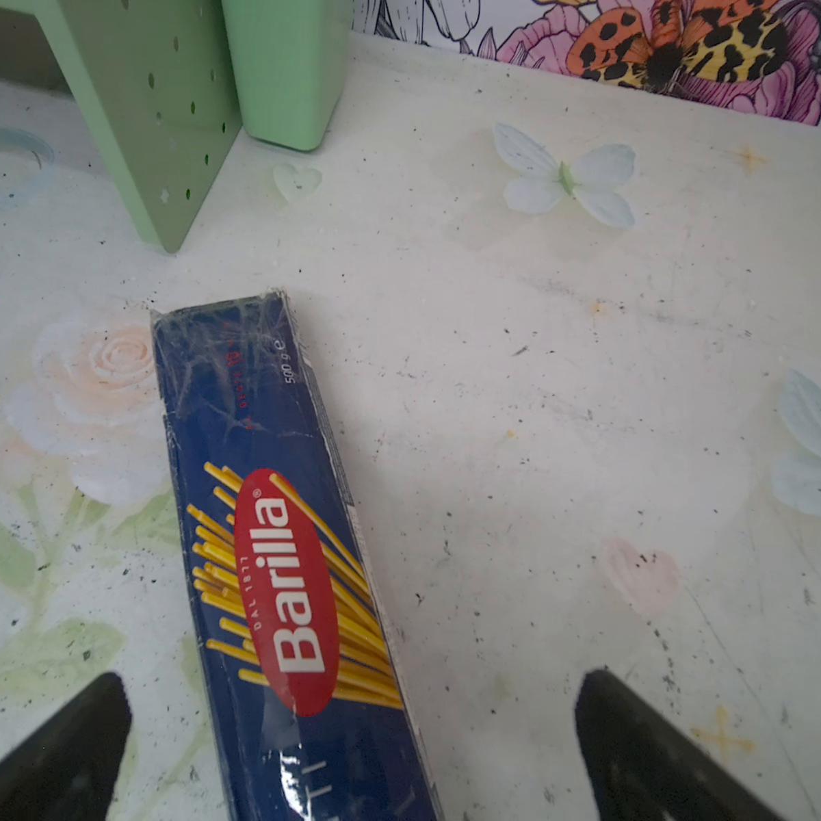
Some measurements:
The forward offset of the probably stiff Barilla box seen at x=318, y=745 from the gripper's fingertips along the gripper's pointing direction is thirty millimetres.
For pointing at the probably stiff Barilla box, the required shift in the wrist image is down.
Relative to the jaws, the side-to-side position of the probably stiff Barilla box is ten millimetres to the left.
